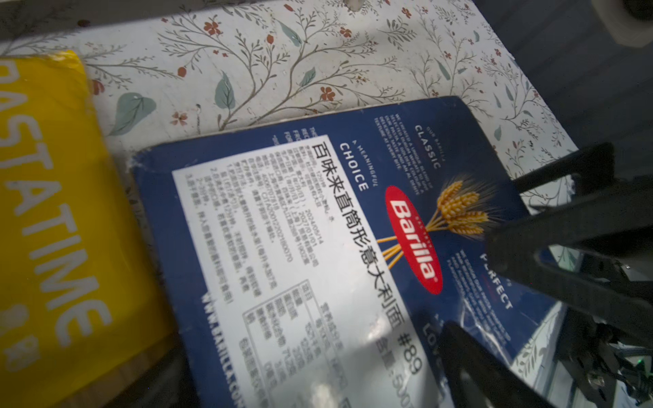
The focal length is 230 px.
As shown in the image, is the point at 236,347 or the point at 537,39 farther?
the point at 537,39

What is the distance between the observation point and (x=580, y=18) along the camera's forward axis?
37.3 centimetres

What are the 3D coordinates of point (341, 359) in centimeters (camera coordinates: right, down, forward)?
(0.5, 5.1, 8.0)

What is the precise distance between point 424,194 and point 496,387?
0.256 feet

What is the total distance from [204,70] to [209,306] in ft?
0.568

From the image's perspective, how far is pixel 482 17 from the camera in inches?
16.10

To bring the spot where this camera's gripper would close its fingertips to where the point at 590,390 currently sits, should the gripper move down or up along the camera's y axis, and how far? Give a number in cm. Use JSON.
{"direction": "down", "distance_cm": 11.8}

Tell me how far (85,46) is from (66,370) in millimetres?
176

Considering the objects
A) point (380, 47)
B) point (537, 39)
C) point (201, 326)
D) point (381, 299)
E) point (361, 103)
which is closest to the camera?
point (201, 326)

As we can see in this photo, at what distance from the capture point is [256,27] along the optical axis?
0.207 meters

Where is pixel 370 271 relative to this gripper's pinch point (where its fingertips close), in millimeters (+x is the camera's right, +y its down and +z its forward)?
(19, -25, 1)

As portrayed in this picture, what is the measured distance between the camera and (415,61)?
0.947 feet

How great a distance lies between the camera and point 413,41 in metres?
0.300

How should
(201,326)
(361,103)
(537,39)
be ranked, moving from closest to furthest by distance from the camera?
(201,326), (361,103), (537,39)

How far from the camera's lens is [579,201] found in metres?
0.074

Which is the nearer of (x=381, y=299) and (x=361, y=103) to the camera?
(x=381, y=299)

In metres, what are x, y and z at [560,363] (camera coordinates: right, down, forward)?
(0.234, 0.150, 0.229)

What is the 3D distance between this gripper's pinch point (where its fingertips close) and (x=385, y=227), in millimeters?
50

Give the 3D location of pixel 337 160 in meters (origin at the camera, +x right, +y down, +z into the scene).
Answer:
(0.005, -0.018, 0.107)

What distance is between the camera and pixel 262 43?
205 mm

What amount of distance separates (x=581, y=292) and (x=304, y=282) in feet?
0.298

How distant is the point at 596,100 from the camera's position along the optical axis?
1.329ft

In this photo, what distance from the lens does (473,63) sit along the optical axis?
34.6cm

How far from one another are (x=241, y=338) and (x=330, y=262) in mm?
37

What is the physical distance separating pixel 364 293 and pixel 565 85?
0.592m

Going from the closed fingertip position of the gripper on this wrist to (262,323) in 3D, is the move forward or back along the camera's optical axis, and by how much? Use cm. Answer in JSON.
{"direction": "back", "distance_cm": 2.0}

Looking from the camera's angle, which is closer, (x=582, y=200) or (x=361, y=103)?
(x=582, y=200)
